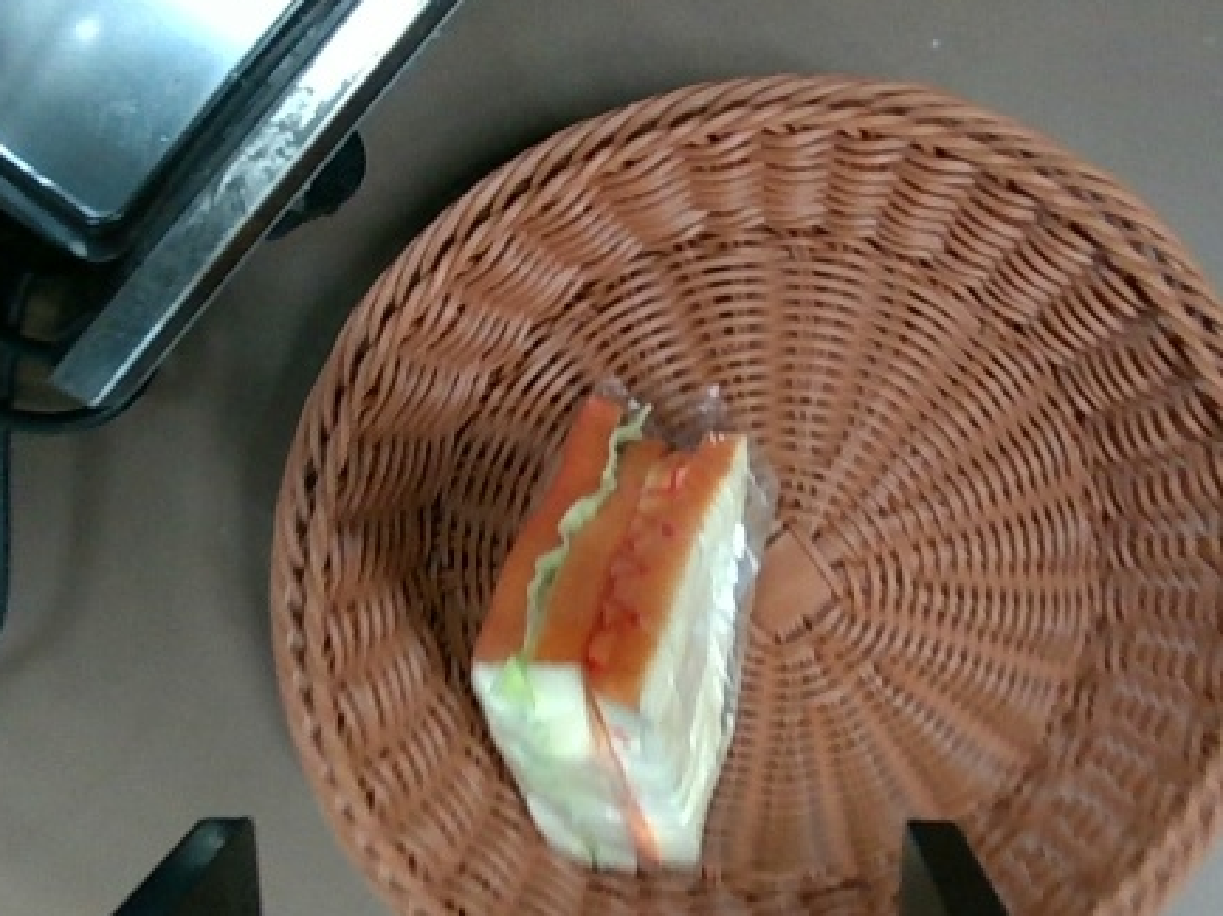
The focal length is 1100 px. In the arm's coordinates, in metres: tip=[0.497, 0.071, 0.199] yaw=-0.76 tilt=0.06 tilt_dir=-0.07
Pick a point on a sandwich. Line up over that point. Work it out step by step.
Sandwich: at (615, 635)
Where the gripper would land: (596, 699)
Gap right in the picture ≈ 0.005 m
Gap up in the picture ≈ 0.010 m
Picture right, in the arm's axes = (cos(yaw), sin(yaw)) = (cos(-0.76), sin(-0.76)) = (0.725, -0.689)
Picture up, in the arm's axes = (-sin(yaw), cos(yaw)) = (0.689, 0.725)
Move = gap right · picture right + gap up · picture up = 0.005 · (0.725, -0.689) + 0.010 · (0.689, 0.725) = (0.011, 0.004) m
New position = tip + move = (0.497, 0.071) + (0.011, 0.004) = (0.508, 0.075) m
Length of the move = √(0.011² + 0.004²) = 0.012 m
Lined up before the move (within 0.02 m)? 0.012 < 0.02, so yes
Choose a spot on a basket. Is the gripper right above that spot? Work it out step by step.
Basket: at (1086, 562)
Where the gripper would land: (596, 699)
Gap right in the picture ≈ 0.156 m
Gap up in the picture ≈ 0.004 m
Picture right, in the arm's axes = (cos(yaw), sin(yaw)) = (cos(-0.76), sin(-0.76)) = (0.725, -0.689)
Picture up, in the arm's axes = (-sin(yaw), cos(yaw)) = (0.689, 0.725)
Move = gap right · picture right + gap up · picture up = 0.156 · (0.725, -0.689) + 0.004 · (0.689, 0.725) = (0.116, -0.105) m
New position = tip + move = (0.497, 0.071) + (0.116, -0.105) = (0.613, -0.034) m
Length of the move = √(0.116² + (-0.105)²) = 0.156 m
Lined up (within 0.02 m)? 0.156 ≥ 0.02, so no
